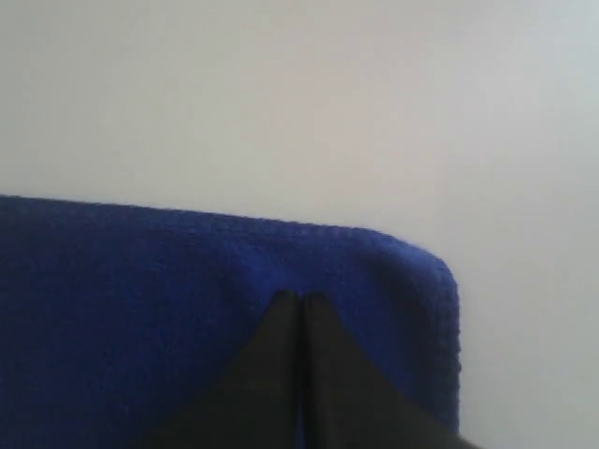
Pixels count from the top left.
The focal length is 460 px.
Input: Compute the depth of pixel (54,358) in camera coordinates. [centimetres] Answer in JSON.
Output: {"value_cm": 12.7}
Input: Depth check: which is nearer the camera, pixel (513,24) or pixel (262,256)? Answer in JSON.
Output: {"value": "pixel (262,256)"}
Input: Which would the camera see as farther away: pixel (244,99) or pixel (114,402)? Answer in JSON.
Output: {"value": "pixel (244,99)"}
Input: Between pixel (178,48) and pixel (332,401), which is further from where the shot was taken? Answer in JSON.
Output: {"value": "pixel (178,48)"}
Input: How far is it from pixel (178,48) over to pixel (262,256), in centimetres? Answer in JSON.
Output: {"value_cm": 7.4}
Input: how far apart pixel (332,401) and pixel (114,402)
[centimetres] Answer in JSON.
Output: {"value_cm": 8.1}
